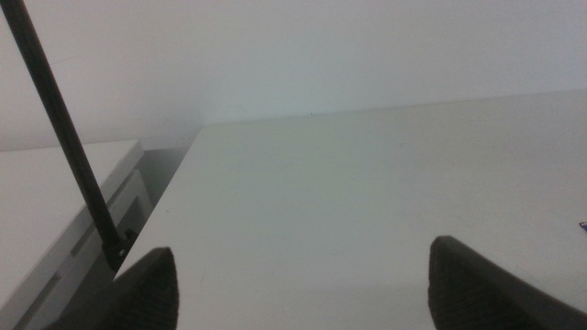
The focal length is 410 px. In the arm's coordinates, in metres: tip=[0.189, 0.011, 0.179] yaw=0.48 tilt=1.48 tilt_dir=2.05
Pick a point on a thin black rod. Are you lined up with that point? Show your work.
Thin black rod: pixel (64, 137)
Where the gripper would land if lowered straight down: below the image
Offset right in the image ≈ -0.240 m
Offset up in the image ≈ 0.300 m
Image right, in the arm's axes = (cos(yaw), sin(yaw)) = (cos(0.48), sin(0.48)) = (0.887, 0.462)
Image up, in the arm's axes = (-sin(yaw), cos(yaw)) = (-0.462, 0.887)
Move = offset right × image right + offset up × image up = -0.240 × (0.887, 0.462) + 0.300 × (-0.462, 0.887) = (-0.351, 0.155) m
Target = tip + move = (0.189, 0.011) + (-0.351, 0.155) = (-0.162, 0.166) m
Distance to move = √((-0.351)² + 0.155²) = 0.384 m
Lined up (within 0.02 m)? 0.384 ≥ 0.02, so no
